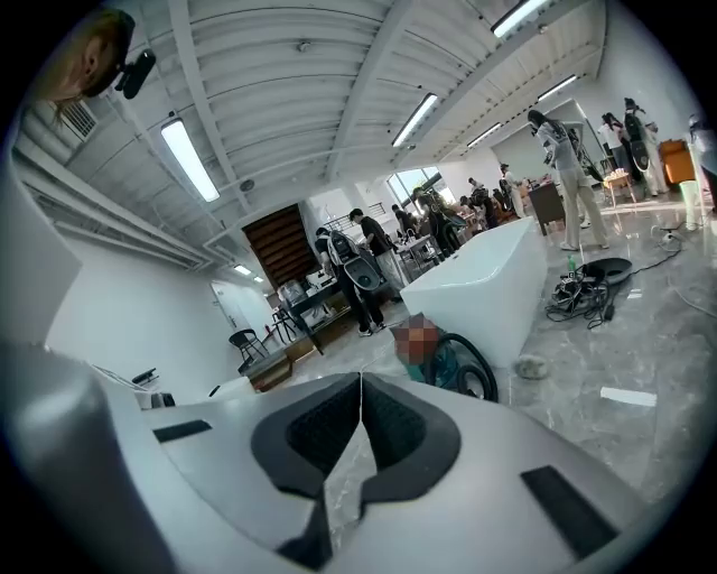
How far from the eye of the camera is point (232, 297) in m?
4.05

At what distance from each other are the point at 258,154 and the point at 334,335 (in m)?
2.97

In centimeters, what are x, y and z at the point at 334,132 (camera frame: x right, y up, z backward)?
(-41.4, 237.3, -201.1)

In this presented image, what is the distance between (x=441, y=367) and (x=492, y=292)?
47.5 cm

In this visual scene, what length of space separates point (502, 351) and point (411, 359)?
1.717 ft

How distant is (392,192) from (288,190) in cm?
511.4

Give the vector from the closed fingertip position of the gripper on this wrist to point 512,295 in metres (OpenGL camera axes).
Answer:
(0.830, 0.022, -0.641)

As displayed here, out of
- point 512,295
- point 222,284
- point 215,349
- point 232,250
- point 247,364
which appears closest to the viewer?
point 512,295

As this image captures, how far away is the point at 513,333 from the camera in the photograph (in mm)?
739

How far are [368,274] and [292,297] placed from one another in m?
2.34

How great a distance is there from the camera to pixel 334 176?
2949 millimetres

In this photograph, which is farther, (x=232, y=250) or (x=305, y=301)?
(x=232, y=250)

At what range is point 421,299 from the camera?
3.710 ft

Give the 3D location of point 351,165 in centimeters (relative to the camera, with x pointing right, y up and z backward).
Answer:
(-22.0, 258.6, -306.8)

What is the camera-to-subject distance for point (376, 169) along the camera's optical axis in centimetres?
354.3

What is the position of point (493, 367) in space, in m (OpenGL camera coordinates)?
(0.799, -0.471, -0.825)

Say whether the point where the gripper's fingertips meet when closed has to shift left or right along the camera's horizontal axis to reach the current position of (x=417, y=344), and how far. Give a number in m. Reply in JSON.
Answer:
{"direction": "right", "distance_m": 0.295}

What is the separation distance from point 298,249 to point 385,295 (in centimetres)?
252.1

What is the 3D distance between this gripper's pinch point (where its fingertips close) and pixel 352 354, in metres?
2.03

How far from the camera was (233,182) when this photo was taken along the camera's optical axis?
5.416 ft

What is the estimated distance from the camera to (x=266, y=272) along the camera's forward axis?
406.4 cm

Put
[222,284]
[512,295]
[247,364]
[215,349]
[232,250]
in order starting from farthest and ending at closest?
[222,284] > [232,250] > [247,364] > [215,349] > [512,295]

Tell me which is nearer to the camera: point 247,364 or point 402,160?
point 247,364

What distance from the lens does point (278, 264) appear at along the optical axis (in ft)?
13.27

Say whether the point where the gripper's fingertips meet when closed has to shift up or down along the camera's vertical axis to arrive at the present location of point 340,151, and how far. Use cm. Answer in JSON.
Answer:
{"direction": "up", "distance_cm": 227.6}

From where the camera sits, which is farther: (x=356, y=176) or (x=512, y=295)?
(x=356, y=176)

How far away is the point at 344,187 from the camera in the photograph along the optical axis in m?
3.24
